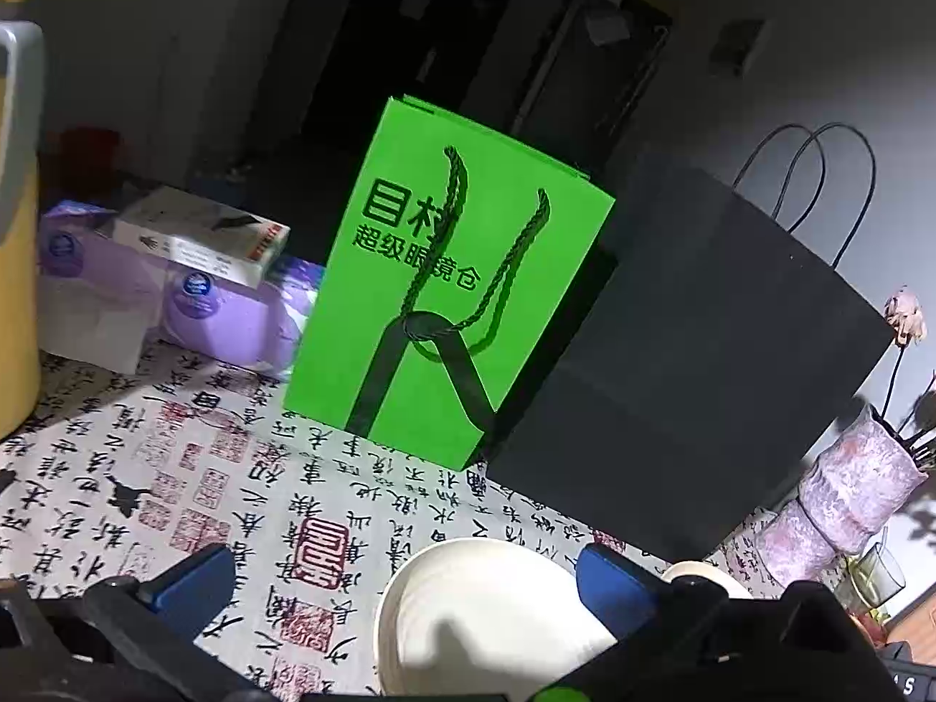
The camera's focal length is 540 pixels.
How far is the purple tissue packs @ (194, 296) from me, looking through this camera? A rough figure will do. Tell me briefly.
Answer: Looks like 44 cm.
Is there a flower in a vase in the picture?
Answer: Yes
Any idea how wide the green bag @ (446, 283) is? A rough figure will do. Tell me briefly.
Answer: The green bag @ (446, 283): about 18 cm.
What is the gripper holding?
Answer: Nothing
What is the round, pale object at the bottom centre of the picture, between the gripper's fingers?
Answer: A shallow bowl or plate
